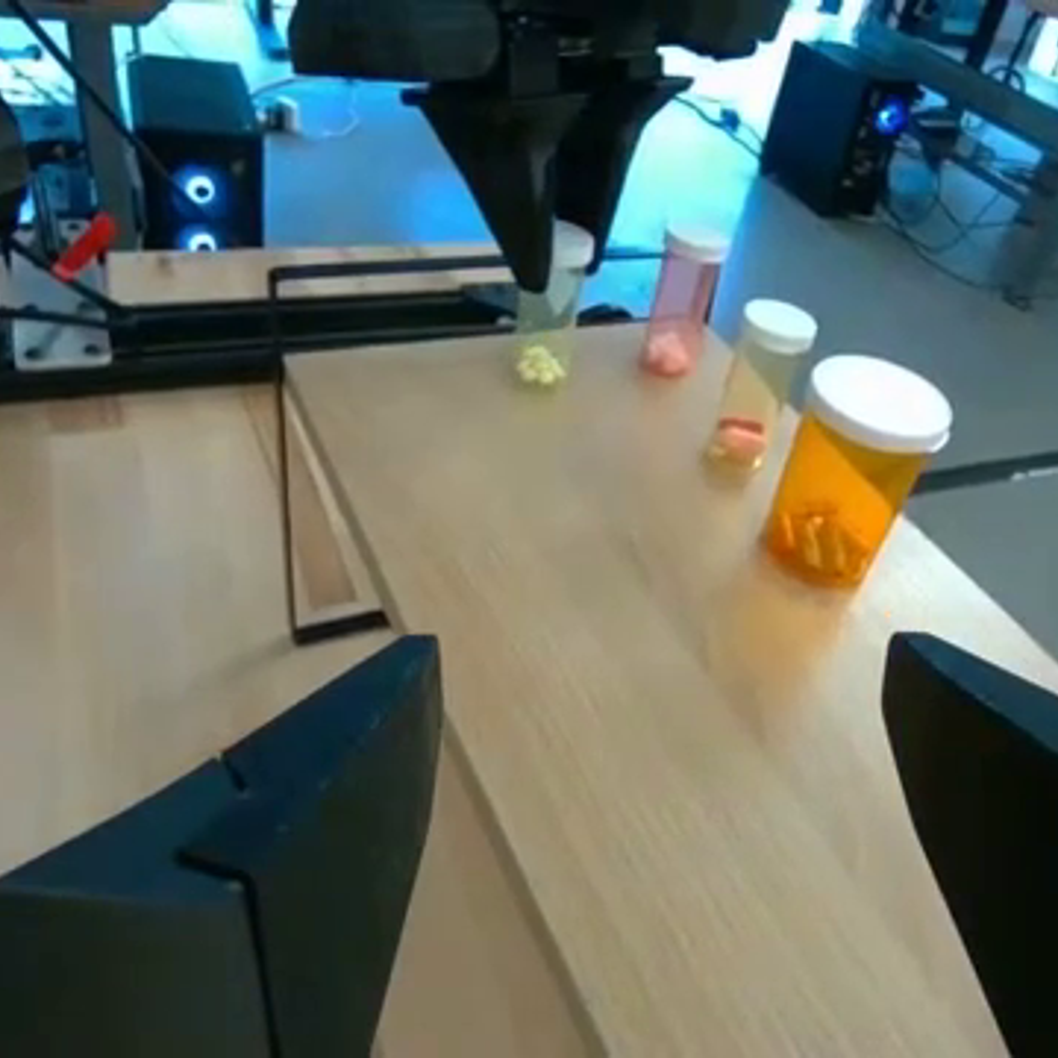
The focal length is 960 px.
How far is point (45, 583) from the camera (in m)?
0.447
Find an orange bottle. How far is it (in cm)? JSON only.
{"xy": [844, 471], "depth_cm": 29.6}
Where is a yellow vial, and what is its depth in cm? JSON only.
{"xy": [542, 360], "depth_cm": 38.3}
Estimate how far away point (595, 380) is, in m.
0.395
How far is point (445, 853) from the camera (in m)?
0.377
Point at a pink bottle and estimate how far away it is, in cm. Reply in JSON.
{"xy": [680, 307], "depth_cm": 39.9}
